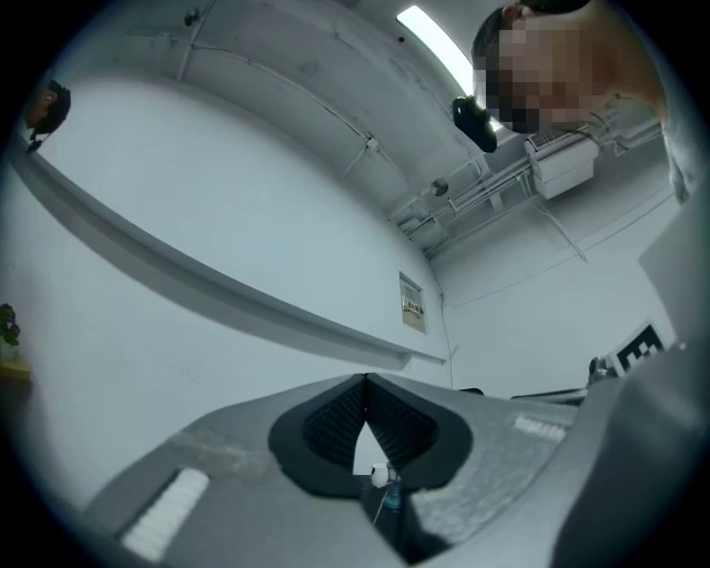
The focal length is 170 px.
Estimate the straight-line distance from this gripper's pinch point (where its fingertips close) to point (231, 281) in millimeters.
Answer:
705

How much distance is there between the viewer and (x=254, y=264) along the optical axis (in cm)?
65.1

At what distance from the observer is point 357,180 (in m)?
1.632

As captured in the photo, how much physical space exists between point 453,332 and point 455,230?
140.3 centimetres

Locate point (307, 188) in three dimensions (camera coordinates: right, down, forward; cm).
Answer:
(-35.7, -72.2, 110.4)

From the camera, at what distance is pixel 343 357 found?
0.955m

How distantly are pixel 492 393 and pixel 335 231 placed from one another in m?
1.969

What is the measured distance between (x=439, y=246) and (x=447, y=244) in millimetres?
114

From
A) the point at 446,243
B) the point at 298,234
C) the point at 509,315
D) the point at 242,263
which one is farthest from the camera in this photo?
the point at 446,243

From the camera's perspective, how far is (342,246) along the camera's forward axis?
43.21 inches

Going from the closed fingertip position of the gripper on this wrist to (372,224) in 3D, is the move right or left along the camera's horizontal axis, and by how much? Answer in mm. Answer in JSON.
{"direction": "right", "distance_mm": 141}

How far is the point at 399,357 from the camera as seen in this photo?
1.298m

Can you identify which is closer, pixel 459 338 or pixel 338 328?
pixel 338 328

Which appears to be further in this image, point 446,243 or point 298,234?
point 446,243

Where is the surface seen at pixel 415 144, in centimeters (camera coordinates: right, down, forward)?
(61.0, -146.6, 138.0)

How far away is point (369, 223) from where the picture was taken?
1.512m

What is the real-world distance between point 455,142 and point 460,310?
181.6 cm

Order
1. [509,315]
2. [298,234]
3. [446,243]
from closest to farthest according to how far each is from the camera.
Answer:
1. [298,234]
2. [509,315]
3. [446,243]

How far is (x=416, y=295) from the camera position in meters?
1.670

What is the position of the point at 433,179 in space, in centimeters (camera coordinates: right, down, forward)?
(87.9, -122.9, 163.5)

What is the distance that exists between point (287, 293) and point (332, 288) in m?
0.254

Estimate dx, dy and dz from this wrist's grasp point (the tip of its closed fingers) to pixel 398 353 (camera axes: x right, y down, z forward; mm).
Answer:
(336, 494, 1177)

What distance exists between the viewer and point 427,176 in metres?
1.628

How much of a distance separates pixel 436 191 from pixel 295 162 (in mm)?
1292

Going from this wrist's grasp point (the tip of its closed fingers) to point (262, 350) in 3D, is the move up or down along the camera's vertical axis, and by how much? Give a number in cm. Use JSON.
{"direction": "down", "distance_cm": 23.9}

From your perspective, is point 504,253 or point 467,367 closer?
point 467,367

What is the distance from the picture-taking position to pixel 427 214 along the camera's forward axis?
1.828 metres
